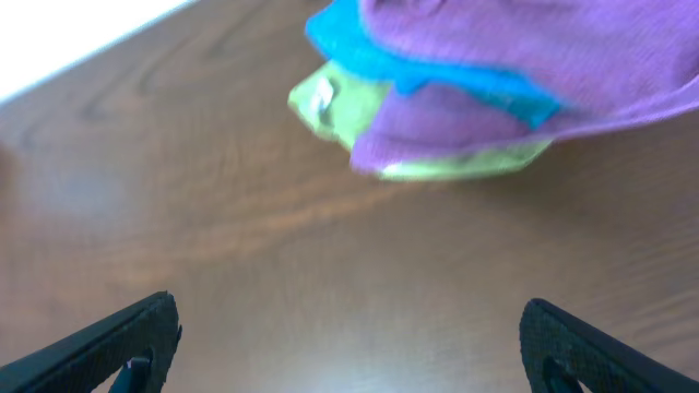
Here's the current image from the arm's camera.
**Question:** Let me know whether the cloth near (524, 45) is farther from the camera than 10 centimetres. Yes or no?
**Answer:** Yes

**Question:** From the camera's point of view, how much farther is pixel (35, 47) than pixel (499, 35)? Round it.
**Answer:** 24 centimetres

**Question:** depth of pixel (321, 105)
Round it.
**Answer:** 32 centimetres

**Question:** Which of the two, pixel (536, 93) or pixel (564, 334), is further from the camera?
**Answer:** Pixel (536, 93)

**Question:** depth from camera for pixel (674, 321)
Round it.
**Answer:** 22 centimetres

